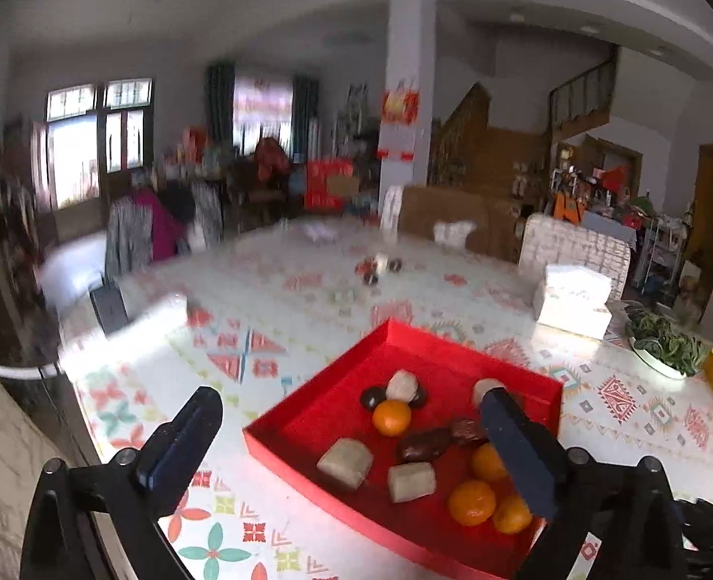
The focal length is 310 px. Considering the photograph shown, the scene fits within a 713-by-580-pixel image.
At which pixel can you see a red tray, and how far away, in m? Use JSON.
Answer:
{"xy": [333, 413], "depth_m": 0.273}

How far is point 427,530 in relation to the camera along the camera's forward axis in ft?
0.547

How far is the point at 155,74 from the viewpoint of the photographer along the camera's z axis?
3.096m

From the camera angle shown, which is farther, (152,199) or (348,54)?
(348,54)

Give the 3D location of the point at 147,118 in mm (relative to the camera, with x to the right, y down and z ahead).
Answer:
(-3145, -2639, 3341)

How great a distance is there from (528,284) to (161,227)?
105.2cm

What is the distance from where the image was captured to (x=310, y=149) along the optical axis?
592.3cm

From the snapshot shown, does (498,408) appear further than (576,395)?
No

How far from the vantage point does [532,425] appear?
0.075 metres

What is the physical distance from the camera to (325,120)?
5827 millimetres

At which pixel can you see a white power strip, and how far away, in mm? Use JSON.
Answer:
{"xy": [123, 332], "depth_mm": 314}

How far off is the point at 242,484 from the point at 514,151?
4159 mm

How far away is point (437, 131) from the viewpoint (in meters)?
3.177

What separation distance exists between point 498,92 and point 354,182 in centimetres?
314.1

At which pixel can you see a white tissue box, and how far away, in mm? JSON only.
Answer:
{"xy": [574, 291], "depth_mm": 422}

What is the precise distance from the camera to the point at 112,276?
76.5 cm

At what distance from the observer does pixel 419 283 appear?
562mm

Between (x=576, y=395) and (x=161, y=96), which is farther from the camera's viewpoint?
(x=161, y=96)

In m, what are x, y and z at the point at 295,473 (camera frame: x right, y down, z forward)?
(-0.041, 0.123, 0.179)

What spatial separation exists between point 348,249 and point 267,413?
52.8cm
